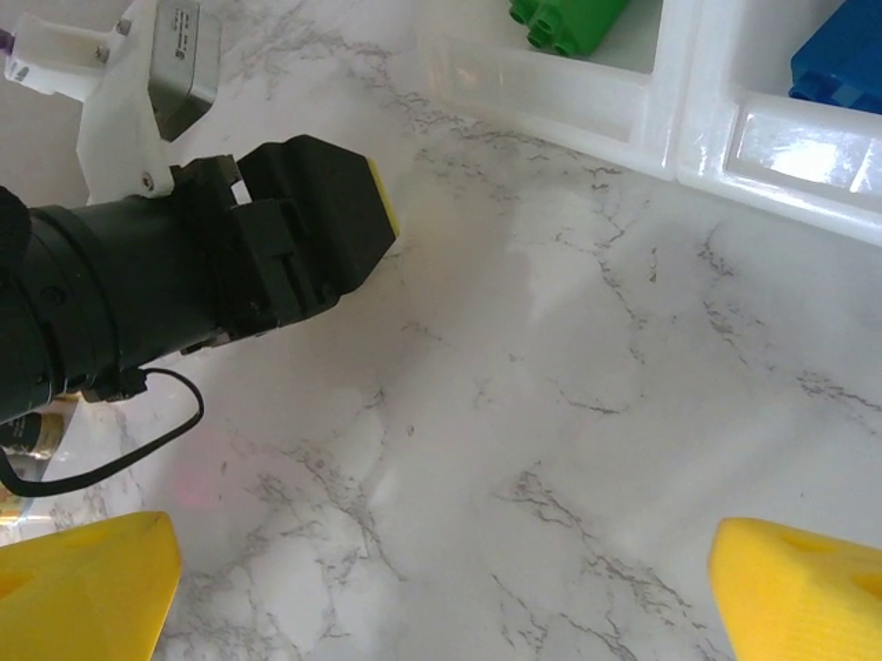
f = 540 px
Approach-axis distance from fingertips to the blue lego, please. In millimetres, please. 86mm
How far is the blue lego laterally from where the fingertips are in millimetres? 101mm to the right
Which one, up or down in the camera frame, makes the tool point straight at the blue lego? up
